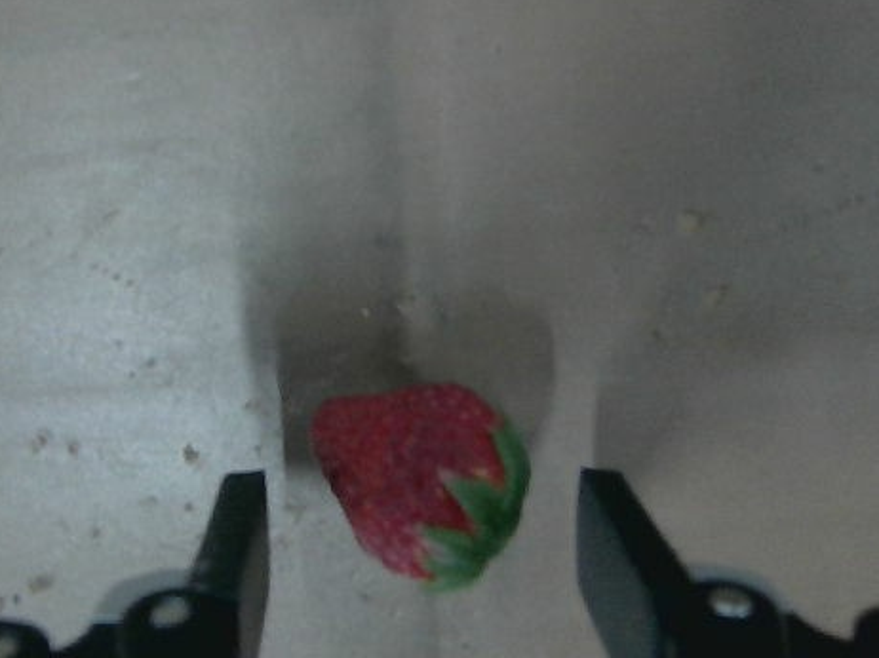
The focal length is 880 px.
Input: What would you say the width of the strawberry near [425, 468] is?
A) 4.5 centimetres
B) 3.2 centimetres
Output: B) 3.2 centimetres
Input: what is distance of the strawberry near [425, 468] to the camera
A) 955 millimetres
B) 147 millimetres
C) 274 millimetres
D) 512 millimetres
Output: B) 147 millimetres
